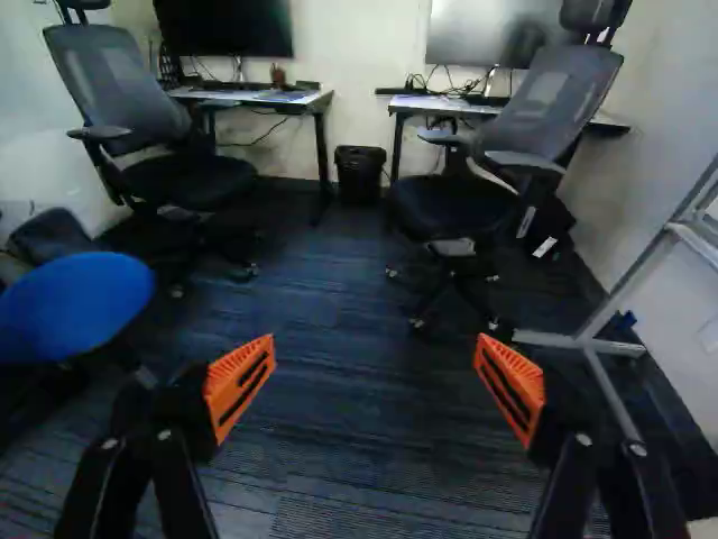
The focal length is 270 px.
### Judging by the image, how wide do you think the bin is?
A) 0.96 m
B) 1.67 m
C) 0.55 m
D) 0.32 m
D)

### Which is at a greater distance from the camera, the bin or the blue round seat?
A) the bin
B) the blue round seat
A)

